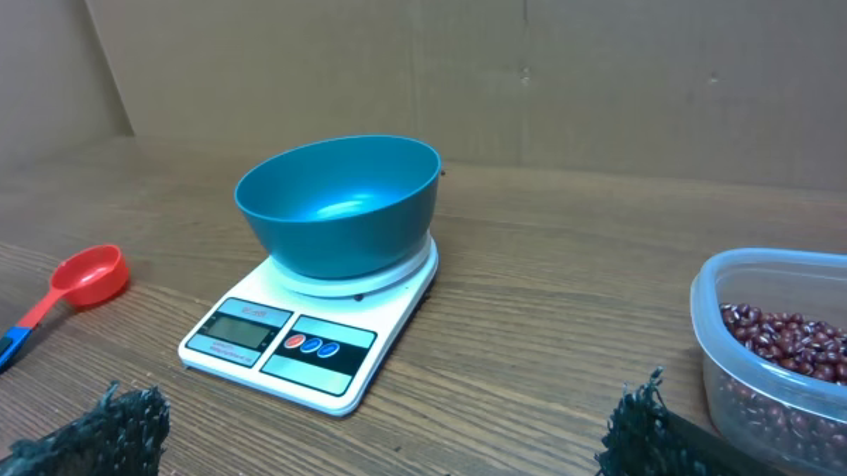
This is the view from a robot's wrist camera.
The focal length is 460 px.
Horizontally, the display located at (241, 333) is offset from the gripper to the left.
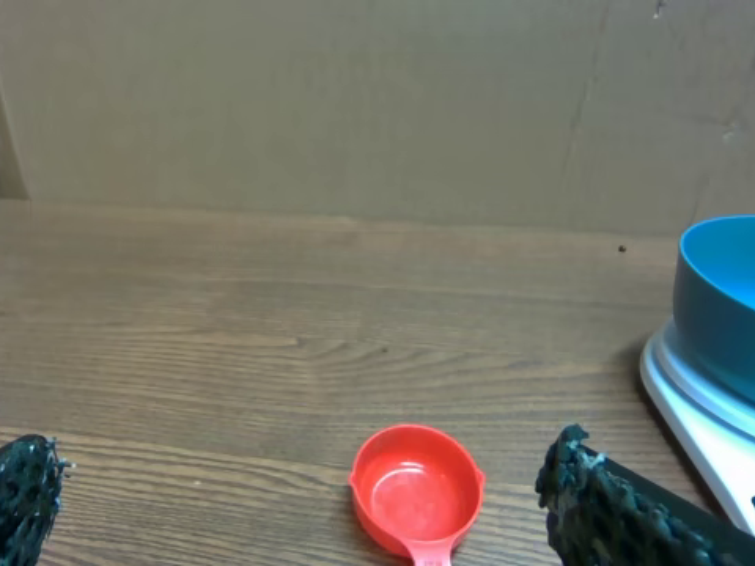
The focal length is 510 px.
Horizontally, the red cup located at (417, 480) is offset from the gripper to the right.
